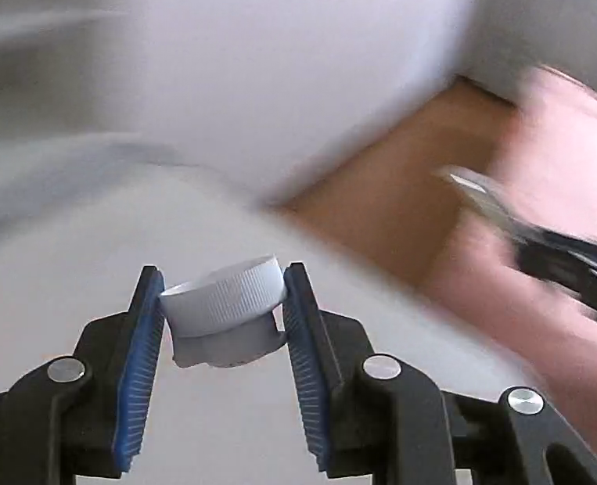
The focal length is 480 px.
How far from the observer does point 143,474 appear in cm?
21.5

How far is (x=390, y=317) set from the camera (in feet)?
1.117

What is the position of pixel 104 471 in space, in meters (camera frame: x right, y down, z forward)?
(-0.028, 0.037, 0.065)

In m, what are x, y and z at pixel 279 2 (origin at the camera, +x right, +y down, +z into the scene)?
(-0.026, -0.462, 0.853)

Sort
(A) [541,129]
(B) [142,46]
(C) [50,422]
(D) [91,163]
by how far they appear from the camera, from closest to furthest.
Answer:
(C) [50,422] → (D) [91,163] → (B) [142,46] → (A) [541,129]

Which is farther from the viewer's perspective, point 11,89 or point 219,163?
point 219,163

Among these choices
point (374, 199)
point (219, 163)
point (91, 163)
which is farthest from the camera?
point (374, 199)

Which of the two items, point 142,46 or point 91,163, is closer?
point 91,163

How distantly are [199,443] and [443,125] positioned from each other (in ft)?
7.420

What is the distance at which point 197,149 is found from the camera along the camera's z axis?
911 mm

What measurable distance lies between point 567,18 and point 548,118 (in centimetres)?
136.8

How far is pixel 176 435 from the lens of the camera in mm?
237

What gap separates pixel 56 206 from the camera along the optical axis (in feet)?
1.082

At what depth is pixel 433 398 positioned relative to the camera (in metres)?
0.075

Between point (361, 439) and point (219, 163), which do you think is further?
point (219, 163)

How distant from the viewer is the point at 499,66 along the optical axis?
8.561 ft

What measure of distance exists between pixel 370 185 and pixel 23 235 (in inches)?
58.19

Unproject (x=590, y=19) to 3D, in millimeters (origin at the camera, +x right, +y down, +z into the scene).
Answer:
(1747, -1160, 2183)

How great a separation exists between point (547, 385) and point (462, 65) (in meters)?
2.470

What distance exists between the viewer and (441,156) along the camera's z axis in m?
1.998

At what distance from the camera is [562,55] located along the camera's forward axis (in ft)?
7.826

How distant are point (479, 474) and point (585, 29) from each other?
2975 mm

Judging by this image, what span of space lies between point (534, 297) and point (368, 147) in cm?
125.1
